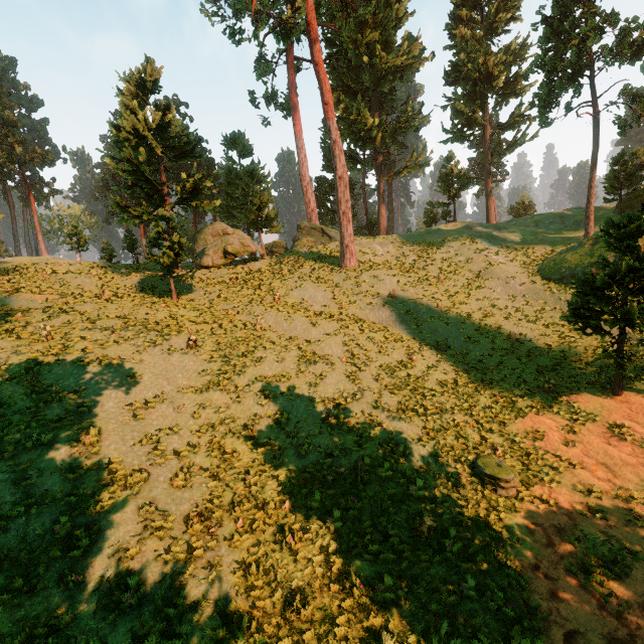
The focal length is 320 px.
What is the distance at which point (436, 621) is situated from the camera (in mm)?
7555

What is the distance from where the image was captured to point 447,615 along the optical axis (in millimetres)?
7848

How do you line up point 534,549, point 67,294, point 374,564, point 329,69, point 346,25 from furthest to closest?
point 329,69
point 346,25
point 67,294
point 534,549
point 374,564

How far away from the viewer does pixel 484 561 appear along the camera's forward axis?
366 inches

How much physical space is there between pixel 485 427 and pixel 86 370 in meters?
17.7

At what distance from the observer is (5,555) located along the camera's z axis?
7734 millimetres

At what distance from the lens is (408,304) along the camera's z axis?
24.4 meters

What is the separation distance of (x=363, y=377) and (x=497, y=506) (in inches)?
307

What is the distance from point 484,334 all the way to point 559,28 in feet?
90.1

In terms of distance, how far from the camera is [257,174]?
132ft

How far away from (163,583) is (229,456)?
4.40 meters

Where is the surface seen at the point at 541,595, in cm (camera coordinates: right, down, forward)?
(592, 736, 867)

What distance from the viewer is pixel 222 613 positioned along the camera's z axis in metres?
7.58

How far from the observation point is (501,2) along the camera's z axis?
43500mm

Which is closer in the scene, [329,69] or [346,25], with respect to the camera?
[346,25]

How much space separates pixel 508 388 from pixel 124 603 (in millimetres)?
17962

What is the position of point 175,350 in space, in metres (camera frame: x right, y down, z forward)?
(-7.35, 1.44, 16.16)

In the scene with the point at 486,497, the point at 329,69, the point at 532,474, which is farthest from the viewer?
the point at 329,69

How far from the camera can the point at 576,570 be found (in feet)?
29.7

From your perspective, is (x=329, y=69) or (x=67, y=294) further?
(x=329, y=69)

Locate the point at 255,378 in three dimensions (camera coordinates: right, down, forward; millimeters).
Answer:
(-3164, 2688, 15227)

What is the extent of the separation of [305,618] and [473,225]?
131 ft

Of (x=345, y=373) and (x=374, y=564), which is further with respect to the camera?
(x=345, y=373)
